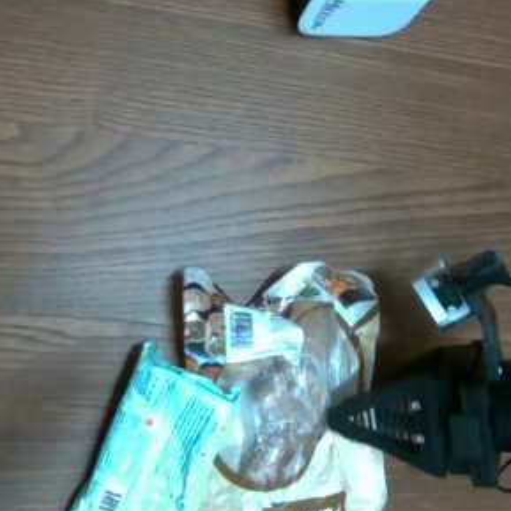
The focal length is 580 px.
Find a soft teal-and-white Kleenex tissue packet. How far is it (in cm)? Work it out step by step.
Pixel: (144, 490)
Edges: (107, 434), (206, 478)
Size in the image = √((206 − 107)² + (478 − 434)²) = 108 px
Actual size ≈ 6.9 cm
Depth = focal length × actual size ÷ size in the image = 580 × 6.9 ÷ 108 = 37.1 cm
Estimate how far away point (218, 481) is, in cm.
37.3
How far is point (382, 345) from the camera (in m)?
0.432
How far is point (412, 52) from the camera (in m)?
0.443
